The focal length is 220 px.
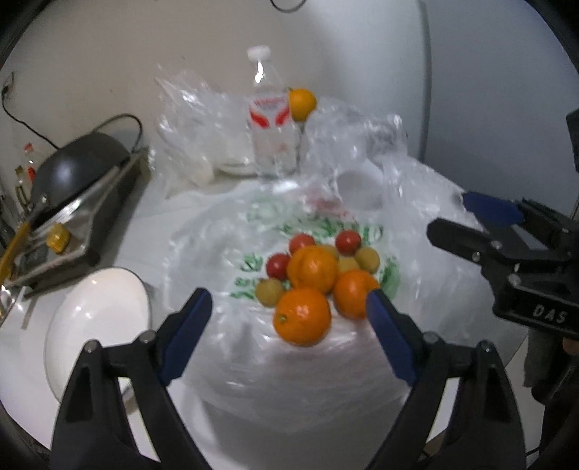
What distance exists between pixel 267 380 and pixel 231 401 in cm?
3.3

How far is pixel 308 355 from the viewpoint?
15.3cm

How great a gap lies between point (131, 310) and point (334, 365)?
8.01 inches

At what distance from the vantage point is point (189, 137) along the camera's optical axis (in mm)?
278

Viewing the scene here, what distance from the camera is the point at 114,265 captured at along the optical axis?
250 millimetres

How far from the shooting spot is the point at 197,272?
18.6 cm

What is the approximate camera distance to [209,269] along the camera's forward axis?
0.204 metres

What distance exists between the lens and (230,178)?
0.407m

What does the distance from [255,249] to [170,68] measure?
0.555 m

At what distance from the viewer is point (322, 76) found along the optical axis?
529 millimetres

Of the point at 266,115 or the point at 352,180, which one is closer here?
the point at 352,180

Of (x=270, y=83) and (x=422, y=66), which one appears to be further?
(x=422, y=66)

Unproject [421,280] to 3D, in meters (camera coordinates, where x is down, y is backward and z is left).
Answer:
(0.047, -0.189, -0.134)

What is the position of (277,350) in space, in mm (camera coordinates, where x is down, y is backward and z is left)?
(92, -158, 8)

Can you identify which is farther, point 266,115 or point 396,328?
point 266,115

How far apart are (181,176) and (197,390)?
35.9 cm

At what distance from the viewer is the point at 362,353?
14.8 cm
